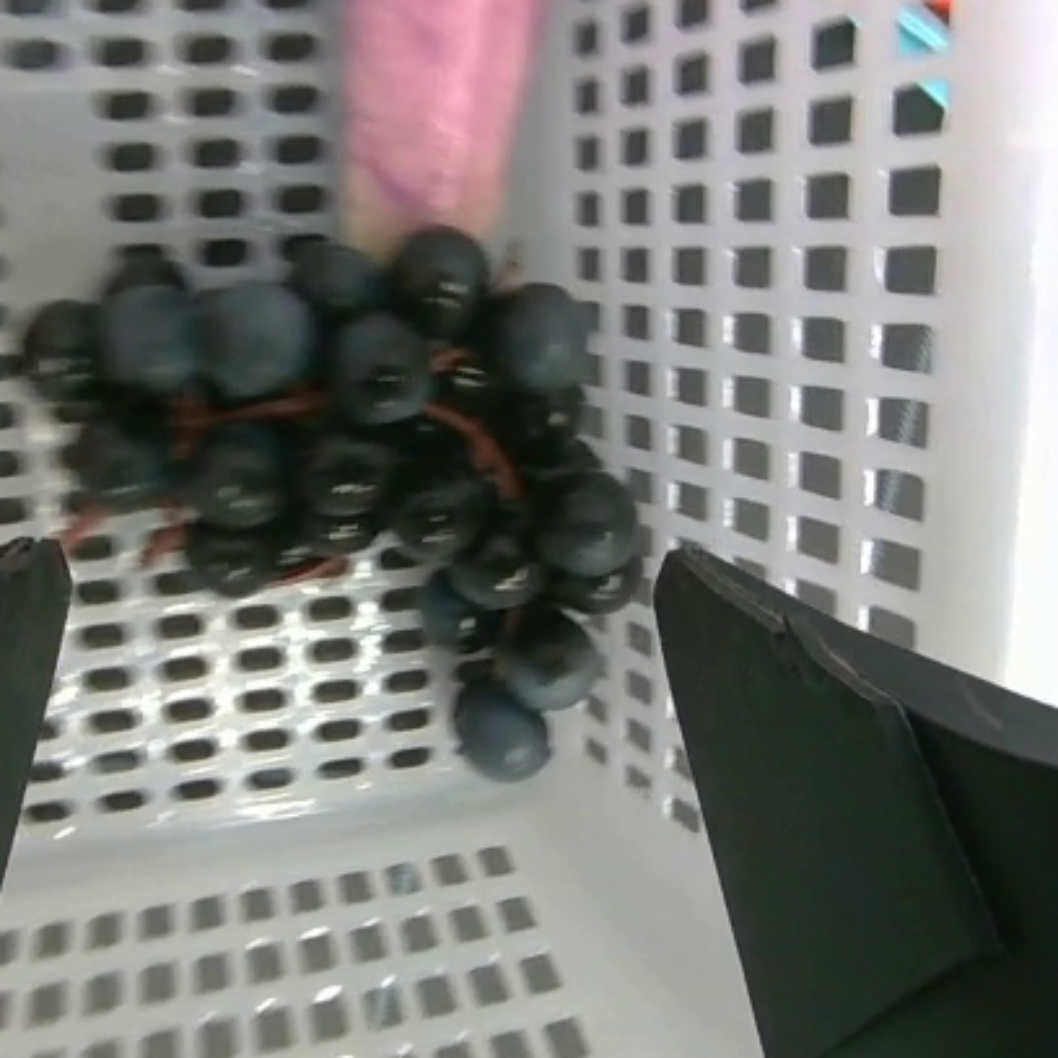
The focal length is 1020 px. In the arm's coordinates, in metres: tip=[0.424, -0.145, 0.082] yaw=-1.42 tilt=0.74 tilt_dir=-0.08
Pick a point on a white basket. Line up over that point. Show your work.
White basket: at (84, 3)
Going straight down, the gripper lands at: (331, 528)
Offset right in the picture ≈ -0.039 m
Offset up in the picture ≈ 0.091 m
Picture right, in the arm's axes = (cos(yaw), sin(yaw)) = (cos(-1.42), sin(-1.42)) = (0.150, -0.989)
Picture up, in the arm's axes = (-sin(yaw), cos(yaw)) = (0.989, 0.150)
Move = offset right × picture right + offset up × picture up = -0.039 × (0.150, -0.989) + 0.091 × (0.989, 0.150) = (0.084, 0.052) m
New position = tip + move = (0.424, -0.145) + (0.084, 0.052) = (0.508, -0.093) m
Distance to move = √(0.084² + 0.052²) = 0.099 m
Lined up to begin with (within 0.02 m)? 0.099 ≥ 0.02, so no
